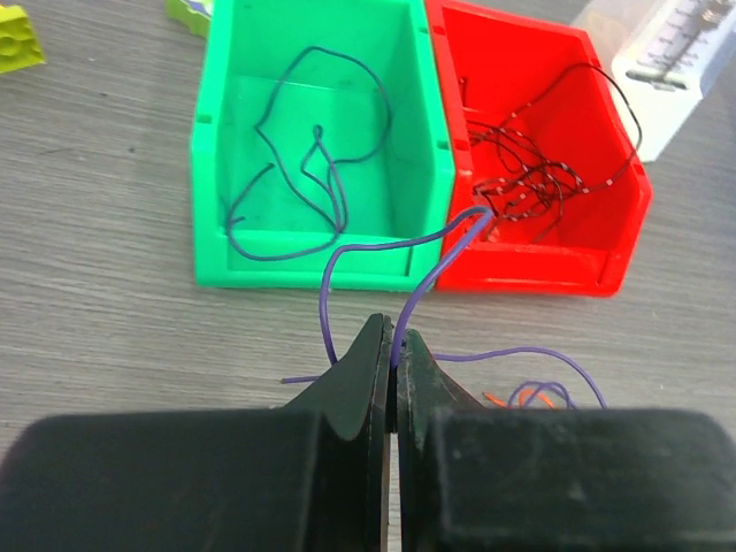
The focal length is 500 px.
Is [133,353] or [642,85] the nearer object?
[133,353]

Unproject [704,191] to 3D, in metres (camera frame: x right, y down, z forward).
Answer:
(0.288, -0.072, 0.402)

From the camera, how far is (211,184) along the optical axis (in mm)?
224

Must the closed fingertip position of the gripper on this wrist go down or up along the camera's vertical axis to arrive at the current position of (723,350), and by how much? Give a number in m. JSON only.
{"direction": "down", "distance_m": 0.033}

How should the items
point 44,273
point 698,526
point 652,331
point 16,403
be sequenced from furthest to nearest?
1. point 652,331
2. point 44,273
3. point 16,403
4. point 698,526

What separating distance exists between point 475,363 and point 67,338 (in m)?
0.210

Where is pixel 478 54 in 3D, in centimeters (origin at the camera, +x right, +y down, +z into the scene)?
(7.6, -15.1, 33.4)

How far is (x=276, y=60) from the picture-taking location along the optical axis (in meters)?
0.331

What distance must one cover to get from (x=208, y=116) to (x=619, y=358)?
274 mm

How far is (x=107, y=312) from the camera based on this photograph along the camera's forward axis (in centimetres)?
25.6

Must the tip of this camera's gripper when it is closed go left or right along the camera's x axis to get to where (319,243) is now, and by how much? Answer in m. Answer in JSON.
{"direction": "left", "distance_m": 0.031}

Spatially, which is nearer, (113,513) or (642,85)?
(113,513)

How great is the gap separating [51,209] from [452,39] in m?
0.259

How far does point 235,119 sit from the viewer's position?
0.317 meters

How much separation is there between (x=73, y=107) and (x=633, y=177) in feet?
1.090

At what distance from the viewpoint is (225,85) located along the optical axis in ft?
0.793

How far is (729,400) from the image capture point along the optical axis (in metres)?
0.309

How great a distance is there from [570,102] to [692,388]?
20.8cm

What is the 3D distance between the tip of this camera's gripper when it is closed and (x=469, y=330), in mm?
154

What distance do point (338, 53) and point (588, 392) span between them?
0.873ft

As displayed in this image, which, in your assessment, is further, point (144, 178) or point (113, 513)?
point (144, 178)

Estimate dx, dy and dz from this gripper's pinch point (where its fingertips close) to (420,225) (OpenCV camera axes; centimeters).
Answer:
(2.0, -4.5, 11.1)

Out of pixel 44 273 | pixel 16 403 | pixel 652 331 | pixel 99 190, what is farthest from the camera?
pixel 652 331

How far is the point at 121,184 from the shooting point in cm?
29.1

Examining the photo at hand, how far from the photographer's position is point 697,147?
429mm

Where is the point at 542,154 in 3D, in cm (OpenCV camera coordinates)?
(13.1, -9.1, 36.2)

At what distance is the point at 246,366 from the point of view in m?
0.257
